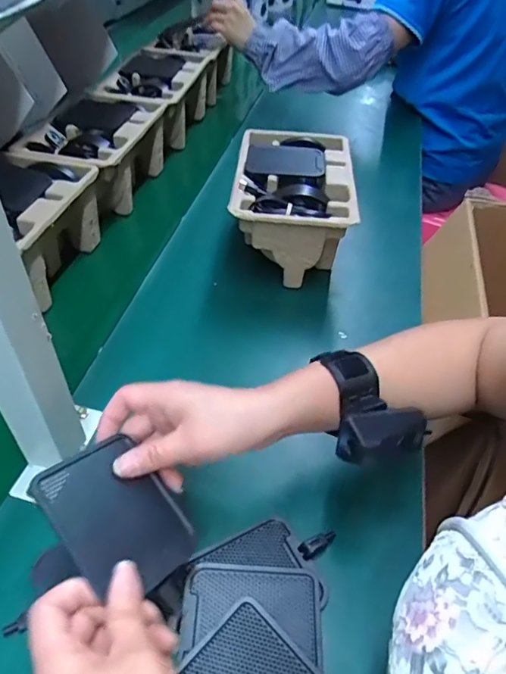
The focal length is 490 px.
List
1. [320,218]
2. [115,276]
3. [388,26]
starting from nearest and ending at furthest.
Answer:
[320,218] → [115,276] → [388,26]

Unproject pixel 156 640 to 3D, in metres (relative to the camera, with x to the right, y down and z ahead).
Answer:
(-0.056, 0.175, 0.285)

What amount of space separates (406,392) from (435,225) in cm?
88.7

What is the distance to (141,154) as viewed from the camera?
0.795 m

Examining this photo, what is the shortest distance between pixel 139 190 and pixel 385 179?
0.409 meters

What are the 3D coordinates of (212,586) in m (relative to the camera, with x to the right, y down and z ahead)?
(-0.030, 0.184, 0.364)

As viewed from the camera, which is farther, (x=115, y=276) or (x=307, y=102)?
(x=307, y=102)

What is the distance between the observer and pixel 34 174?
597 mm

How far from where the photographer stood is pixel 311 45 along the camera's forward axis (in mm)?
869

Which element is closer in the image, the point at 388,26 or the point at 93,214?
the point at 93,214

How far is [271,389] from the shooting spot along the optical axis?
34.7 cm

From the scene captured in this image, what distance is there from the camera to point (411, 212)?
0.768 m

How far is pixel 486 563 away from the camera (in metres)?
0.222

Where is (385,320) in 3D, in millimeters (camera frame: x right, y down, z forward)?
(158, -19, 589)

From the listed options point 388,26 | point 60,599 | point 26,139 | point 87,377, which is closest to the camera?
point 60,599

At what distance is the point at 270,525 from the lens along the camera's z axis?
1.341 feet

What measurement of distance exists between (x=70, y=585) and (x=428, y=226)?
1.107 metres

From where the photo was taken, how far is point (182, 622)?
0.348 m

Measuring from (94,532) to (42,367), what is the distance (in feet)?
0.401

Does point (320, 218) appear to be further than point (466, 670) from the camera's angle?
Yes

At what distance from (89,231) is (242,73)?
1.005 metres

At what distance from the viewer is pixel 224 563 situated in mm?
377

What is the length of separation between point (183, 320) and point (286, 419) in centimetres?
31.2
